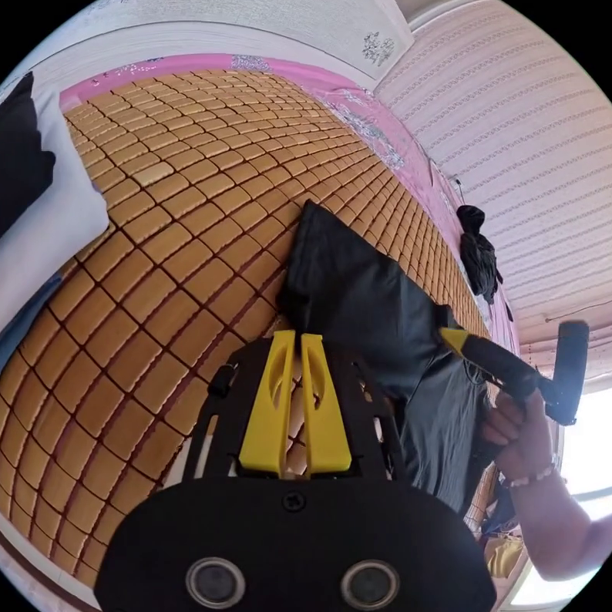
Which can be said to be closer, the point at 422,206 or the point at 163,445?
the point at 163,445

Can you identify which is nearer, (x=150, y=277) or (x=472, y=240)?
(x=150, y=277)

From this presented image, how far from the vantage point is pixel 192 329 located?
12.5 cm

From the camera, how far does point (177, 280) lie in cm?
12.9

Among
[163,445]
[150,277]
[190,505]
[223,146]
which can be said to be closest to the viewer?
[190,505]

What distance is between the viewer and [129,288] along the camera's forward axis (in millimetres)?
110

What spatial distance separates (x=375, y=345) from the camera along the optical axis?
206mm

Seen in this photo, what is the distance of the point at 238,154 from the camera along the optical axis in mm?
198

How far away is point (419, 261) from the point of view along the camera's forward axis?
344 millimetres

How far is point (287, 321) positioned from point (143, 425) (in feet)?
0.40

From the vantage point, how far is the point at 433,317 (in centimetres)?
29.6

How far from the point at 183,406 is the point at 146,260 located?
0.321 feet

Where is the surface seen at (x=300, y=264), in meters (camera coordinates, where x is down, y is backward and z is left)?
(-0.035, -0.185, 0.005)

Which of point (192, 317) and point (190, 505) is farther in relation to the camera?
point (192, 317)

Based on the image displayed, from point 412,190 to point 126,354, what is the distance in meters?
0.65

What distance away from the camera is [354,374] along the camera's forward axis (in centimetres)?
8.9

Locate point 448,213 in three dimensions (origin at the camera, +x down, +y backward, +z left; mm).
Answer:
(-367, -697, -543)

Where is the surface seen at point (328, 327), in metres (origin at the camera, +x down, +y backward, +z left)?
(0.018, -0.179, -0.019)

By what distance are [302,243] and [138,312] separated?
0.468ft

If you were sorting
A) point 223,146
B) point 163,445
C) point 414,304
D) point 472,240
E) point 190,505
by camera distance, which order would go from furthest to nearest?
1. point 472,240
2. point 414,304
3. point 223,146
4. point 163,445
5. point 190,505

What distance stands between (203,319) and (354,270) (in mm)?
152

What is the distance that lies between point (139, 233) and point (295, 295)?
0.414ft

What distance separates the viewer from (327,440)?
6.2 cm
